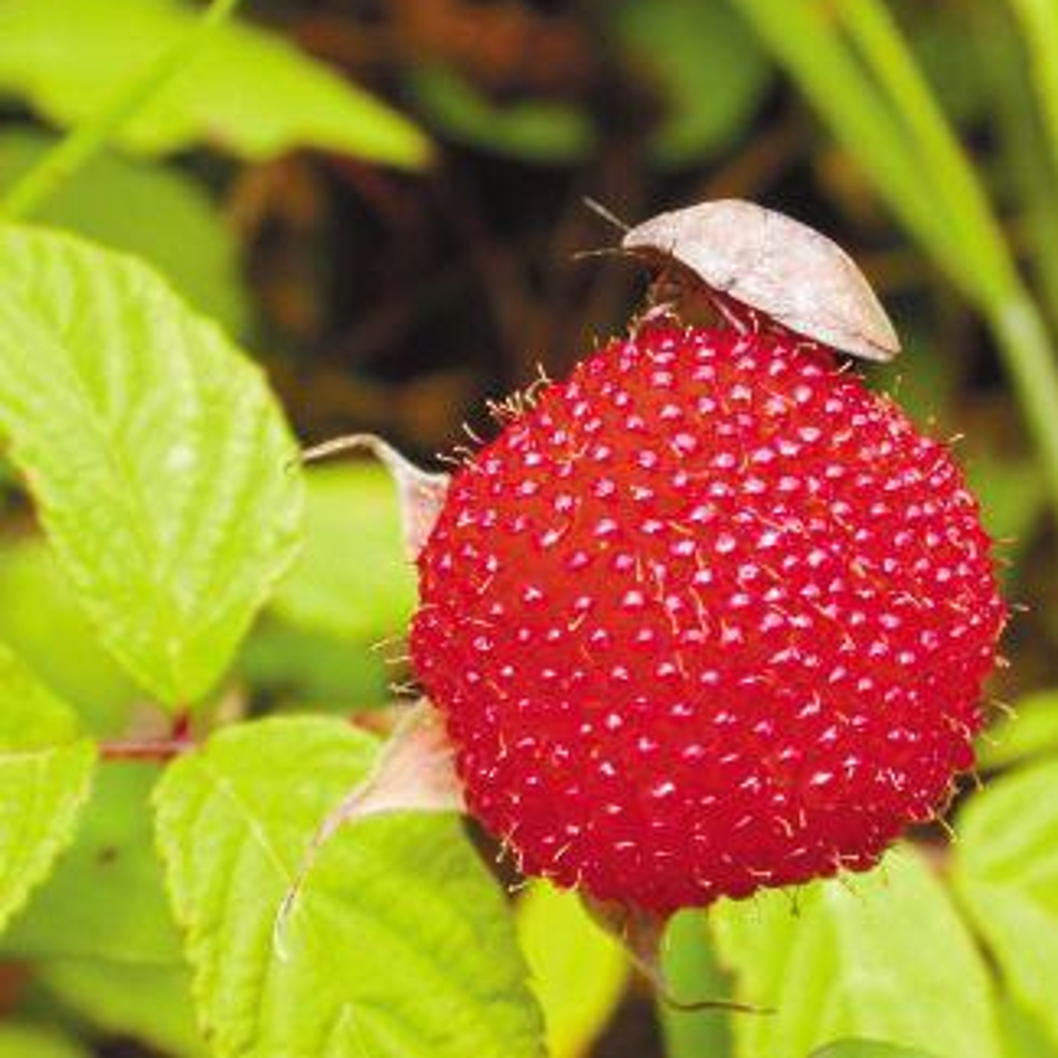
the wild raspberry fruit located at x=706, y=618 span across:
21 mm
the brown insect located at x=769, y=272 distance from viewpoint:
109 mm
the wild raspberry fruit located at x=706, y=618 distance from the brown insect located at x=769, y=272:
13 mm
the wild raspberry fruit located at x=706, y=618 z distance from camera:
106 mm
